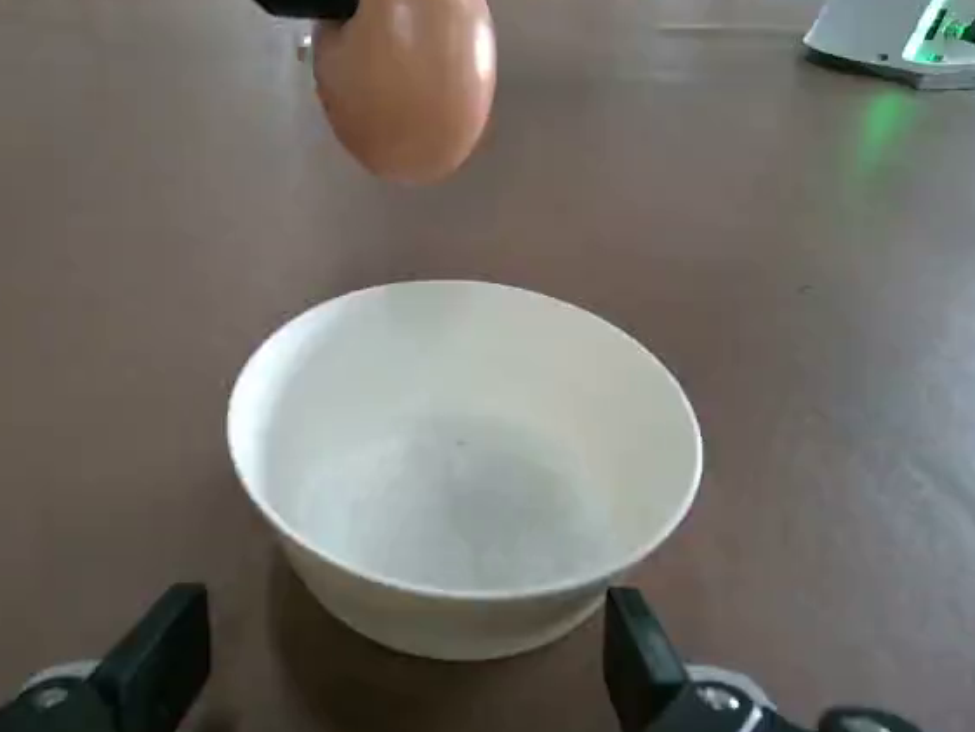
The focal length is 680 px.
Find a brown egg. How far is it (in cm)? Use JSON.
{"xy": [405, 72], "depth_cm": 17.3}
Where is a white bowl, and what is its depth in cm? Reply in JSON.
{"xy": [461, 452], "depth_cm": 22.0}
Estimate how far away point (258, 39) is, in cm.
65.6
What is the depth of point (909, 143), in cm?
51.8
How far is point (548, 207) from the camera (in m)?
0.39
